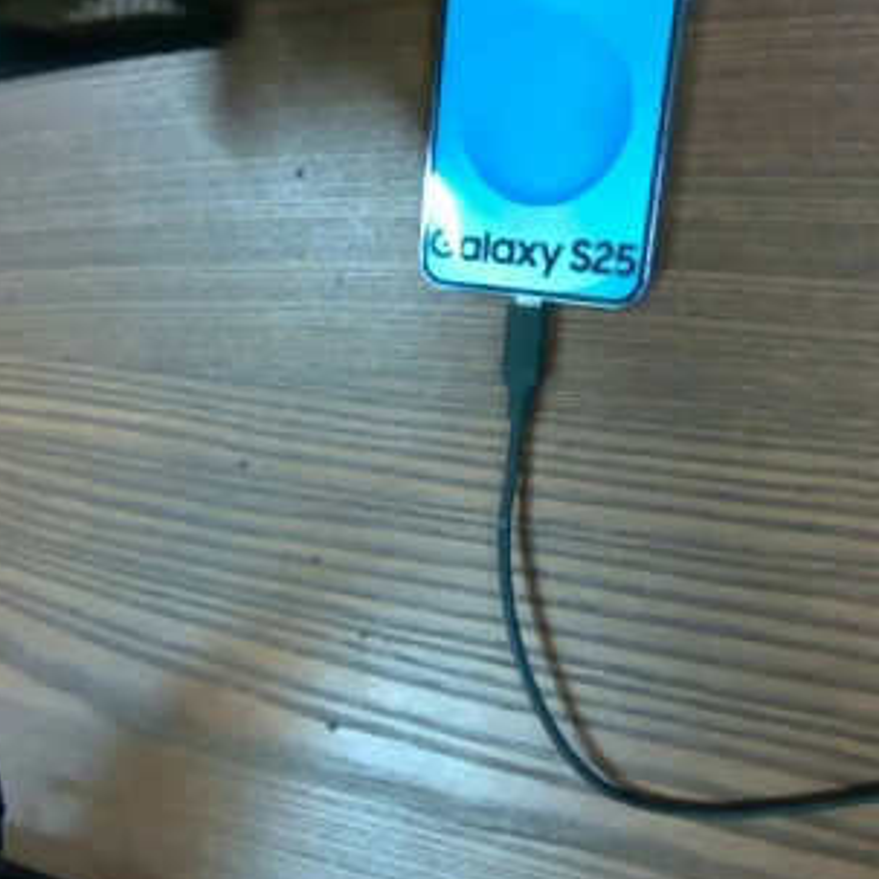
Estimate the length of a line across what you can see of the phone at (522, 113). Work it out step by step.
True size ≈ 6.8 cm
Edges: (435, 105), (669, 128)
Apparent size = √((669 − 435)² + (128 − 105)²) = 235 px
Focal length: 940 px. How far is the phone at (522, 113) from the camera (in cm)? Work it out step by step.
Depth = focal length × true size ÷ apparent size = 940 × 6.8 ÷ 235 = 27.2 cm
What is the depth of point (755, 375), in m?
0.256
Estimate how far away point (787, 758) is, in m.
0.272
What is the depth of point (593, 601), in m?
0.288
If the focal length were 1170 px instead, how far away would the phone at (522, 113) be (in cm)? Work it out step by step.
Depth = focal length × true size ÷ apparent size = 1170 × 6.8 ÷ 235 = 33.9 cm
